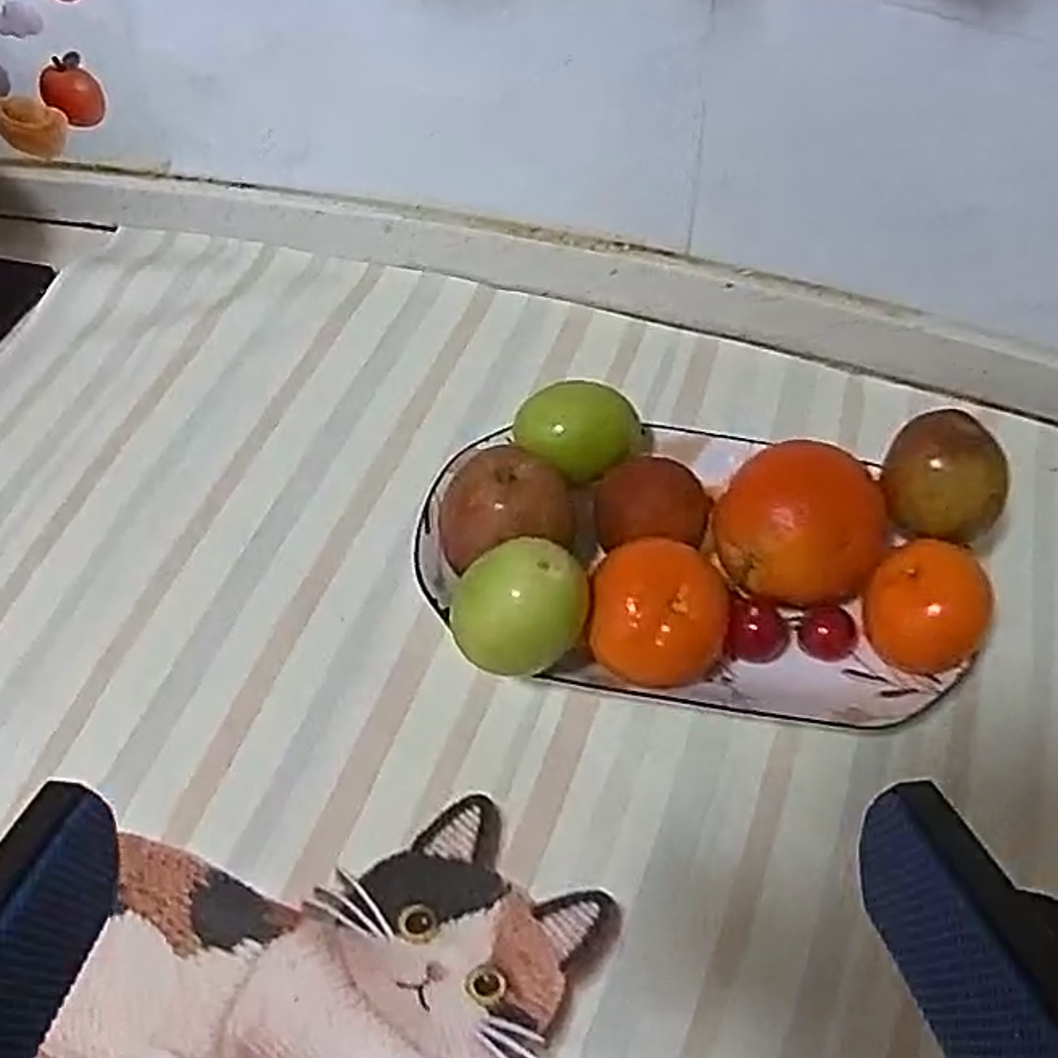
Q1. How wide should I open the fingers to get around the green apple near x=517, y=606? Measure in inches. Return JSON.
A1. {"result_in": 2.2}

Q2. How much distance separates the camera from the green apple near x=517, y=606? Measure in inches. Return JSON.
A2. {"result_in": 15.4}

Q3. Compute the norm of the vector from the green apple near x=517, y=606 to the fruit plate near x=857, y=693. Measure in inches. Return JSON.
A3. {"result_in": 6.7}

Q4. please estimate depth for the big orange near x=802, y=517
Measure in inches. Return JSON.
A4. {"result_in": 16.5}

